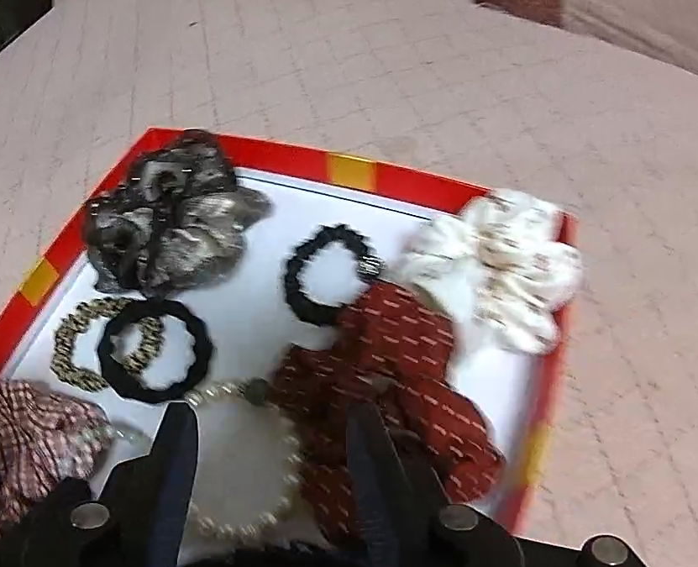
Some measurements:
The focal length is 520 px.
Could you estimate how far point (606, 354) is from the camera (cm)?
Approximately 23.4cm.
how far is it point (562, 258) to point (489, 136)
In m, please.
About 0.143m, straight-line.
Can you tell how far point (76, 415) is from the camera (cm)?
Point (76, 415) sits about 20.6cm away.
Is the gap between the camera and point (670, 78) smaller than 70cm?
yep
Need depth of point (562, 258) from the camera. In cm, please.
Depth: 21.2cm.
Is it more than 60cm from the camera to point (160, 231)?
nope
